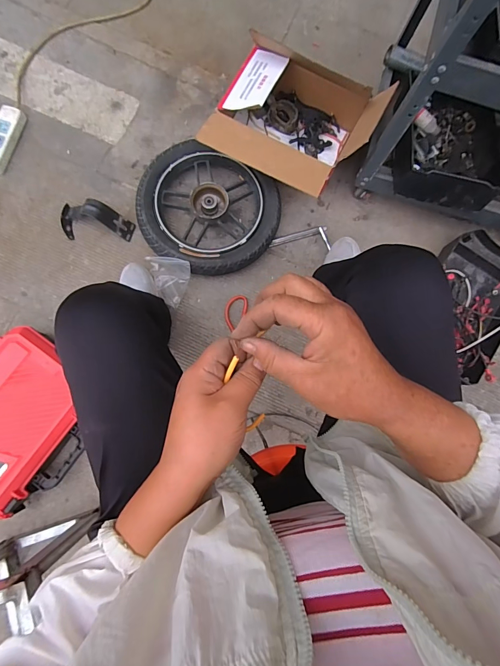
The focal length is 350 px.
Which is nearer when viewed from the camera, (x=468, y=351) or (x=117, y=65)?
(x=468, y=351)

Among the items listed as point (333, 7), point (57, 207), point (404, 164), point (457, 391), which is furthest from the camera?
point (333, 7)

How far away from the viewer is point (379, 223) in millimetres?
967

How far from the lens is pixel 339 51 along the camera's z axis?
1.07 m

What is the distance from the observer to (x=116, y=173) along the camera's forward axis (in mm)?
964

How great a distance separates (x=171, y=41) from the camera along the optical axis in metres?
1.03

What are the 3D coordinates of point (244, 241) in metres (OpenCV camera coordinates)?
(-0.014, -0.230, 0.886)

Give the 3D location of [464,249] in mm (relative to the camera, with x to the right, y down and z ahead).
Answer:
(576, -225, 945)

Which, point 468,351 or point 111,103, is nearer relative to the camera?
point 468,351

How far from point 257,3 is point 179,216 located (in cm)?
73.0

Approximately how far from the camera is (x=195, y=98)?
1.01 meters

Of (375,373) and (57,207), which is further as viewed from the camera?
(57,207)

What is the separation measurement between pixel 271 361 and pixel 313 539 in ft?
0.41

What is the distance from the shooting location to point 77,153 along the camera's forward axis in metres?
0.97

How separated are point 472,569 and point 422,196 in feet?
2.68

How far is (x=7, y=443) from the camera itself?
2.466 ft

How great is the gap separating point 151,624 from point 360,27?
4.802ft

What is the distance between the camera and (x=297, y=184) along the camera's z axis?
32.62 inches

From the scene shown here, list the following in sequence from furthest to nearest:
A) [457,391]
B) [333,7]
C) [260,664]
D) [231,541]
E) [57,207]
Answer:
[333,7], [57,207], [457,391], [231,541], [260,664]

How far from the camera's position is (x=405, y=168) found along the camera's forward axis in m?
0.79

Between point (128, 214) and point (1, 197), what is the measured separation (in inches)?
13.70

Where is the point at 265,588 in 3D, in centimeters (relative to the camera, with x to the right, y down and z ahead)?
(0.9, 14.9, 20.5)

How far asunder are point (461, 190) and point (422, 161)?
127mm
